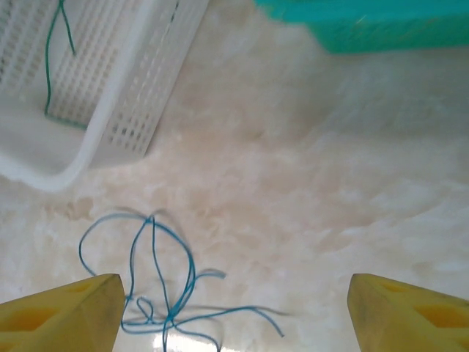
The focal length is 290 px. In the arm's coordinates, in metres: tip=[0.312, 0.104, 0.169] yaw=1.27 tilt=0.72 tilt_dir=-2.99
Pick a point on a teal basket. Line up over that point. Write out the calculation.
Teal basket: pixel (360, 29)
Where the gripper would land: (302, 253)
Error right in the picture ≈ 0.053 m
Error up in the picture ≈ 0.149 m
Picture right, in the arm's axes = (cos(yaw), sin(yaw)) = (cos(1.27), sin(1.27)) = (0.296, 0.955)
Picture up, in the arm's axes = (-sin(yaw), cos(yaw)) = (-0.955, 0.296)
Move = error right × picture right + error up × picture up = 0.053 × (0.296, 0.955) + 0.149 × (-0.955, 0.296) = (-0.127, 0.095) m
Target = tip + move = (0.312, 0.104) + (-0.127, 0.095) = (0.185, 0.199) m
Distance to move = √((-0.127)² + 0.095²) = 0.159 m
Lined up before the move (within 0.02 m)? 0.159 ≥ 0.02, so no
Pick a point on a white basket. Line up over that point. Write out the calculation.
White basket: pixel (111, 88)
Where the gripper would land: (302, 253)
Error right in the picture ≈ -0.109 m
Error up in the picture ≈ 0.114 m
Picture right, in the arm's axes = (cos(yaw), sin(yaw)) = (cos(1.27), sin(1.27)) = (0.296, 0.955)
Picture up, in the arm's axes = (-sin(yaw), cos(yaw)) = (-0.955, 0.296)
Move = error right × picture right + error up × picture up = -0.109 × (0.296, 0.955) + 0.114 × (-0.955, 0.296) = (-0.141, -0.070) m
Target = tip + move = (0.312, 0.104) + (-0.141, -0.070) = (0.171, 0.034) m
Distance to move = √((-0.141)² + (-0.070)²) = 0.157 m
Lined up before the move (within 0.02 m)? 0.157 ≥ 0.02, so no
